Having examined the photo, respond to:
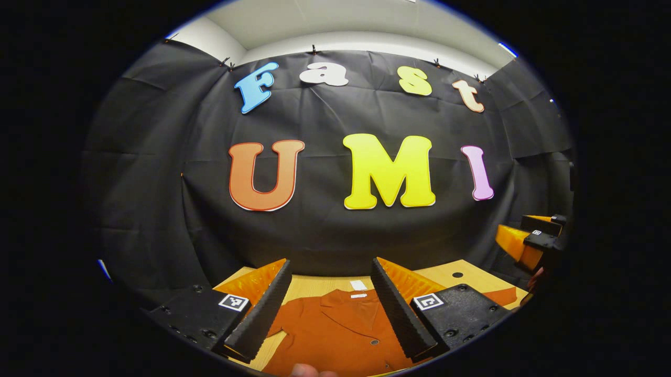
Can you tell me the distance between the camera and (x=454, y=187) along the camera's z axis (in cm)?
53.1

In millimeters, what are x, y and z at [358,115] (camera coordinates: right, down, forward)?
(93, -325, 569)

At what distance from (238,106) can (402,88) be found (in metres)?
0.76

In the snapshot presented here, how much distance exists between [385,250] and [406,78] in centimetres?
90.2

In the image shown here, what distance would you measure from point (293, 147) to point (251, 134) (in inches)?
7.73

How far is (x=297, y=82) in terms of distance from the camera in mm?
584

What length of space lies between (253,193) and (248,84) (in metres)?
0.63

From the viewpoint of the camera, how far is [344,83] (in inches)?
22.82

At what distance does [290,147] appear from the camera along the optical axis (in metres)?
0.57

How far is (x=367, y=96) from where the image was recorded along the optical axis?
1.891 feet

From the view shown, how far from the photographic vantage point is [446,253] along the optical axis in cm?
55.7

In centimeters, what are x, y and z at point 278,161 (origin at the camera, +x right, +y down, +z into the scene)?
(-19.7, -12.3, 56.8)

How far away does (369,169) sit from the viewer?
1.824 feet

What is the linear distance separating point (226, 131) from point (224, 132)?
0.01 meters

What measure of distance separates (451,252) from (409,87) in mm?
878

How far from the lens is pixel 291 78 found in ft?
1.93

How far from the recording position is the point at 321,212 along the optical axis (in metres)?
0.56

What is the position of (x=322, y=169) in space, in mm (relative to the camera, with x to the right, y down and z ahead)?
(-37, -85, 564)
